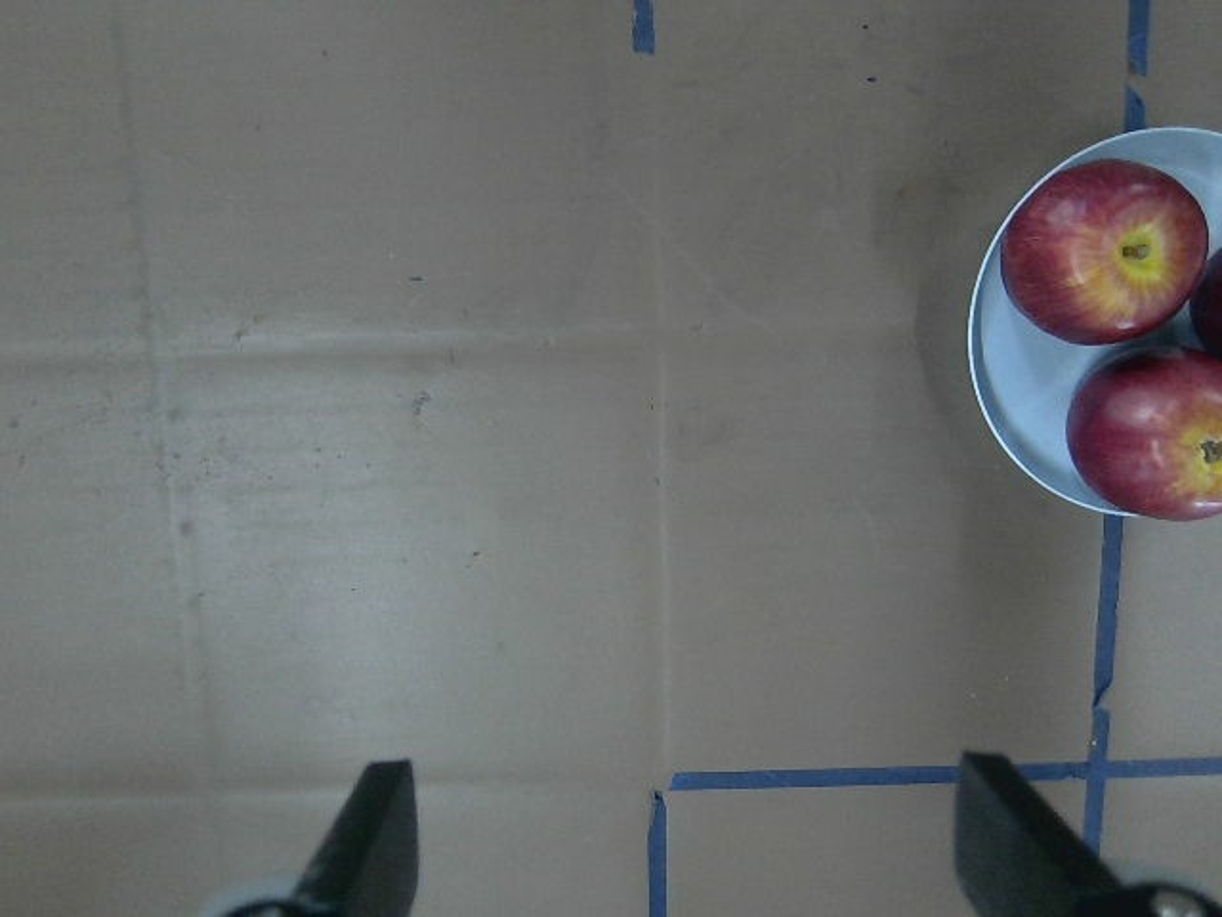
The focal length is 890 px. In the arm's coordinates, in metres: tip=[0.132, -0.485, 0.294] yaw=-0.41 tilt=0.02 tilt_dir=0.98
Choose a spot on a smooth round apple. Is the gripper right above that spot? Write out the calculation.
Smooth round apple: pixel (1104, 247)
Spot straight below the gripper: (641, 525)
Gap right in the image ~ 0.191 m
Gap up in the image ~ 0.125 m
Image right, in the arm's axes = (cos(yaw), sin(yaw)) = (cos(-0.41), sin(-0.41)) = (0.917, -0.399)
Image up, in the arm's axes = (-sin(yaw), cos(yaw)) = (0.399, 0.917)
Move = gap right * image right + gap up * image up = 0.191 * (0.917, -0.399) + 0.125 * (0.399, 0.917) = (0.225, 0.038) m
Target = tip + move = (0.132, -0.485) + (0.225, 0.038) = (0.357, -0.447) m
Distance to move = sqrt(0.225**2 + 0.038**2) = 0.228 m
Lined up (within 0.02 m)? 0.228 >= 0.02, so no
